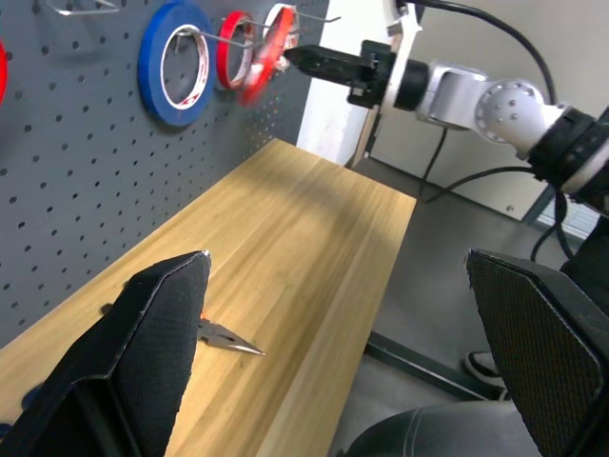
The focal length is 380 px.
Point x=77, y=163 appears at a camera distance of 0.306 meters.
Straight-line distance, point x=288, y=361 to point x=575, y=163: 0.326 meters.
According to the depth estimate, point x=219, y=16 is 0.384 meters from the camera.
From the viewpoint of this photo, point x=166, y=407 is 0.075 meters away.
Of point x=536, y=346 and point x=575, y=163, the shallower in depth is point x=536, y=346.
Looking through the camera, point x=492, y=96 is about 0.349 meters away.
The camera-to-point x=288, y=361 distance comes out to 0.378 meters.
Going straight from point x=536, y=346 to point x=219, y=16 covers 0.419 meters.
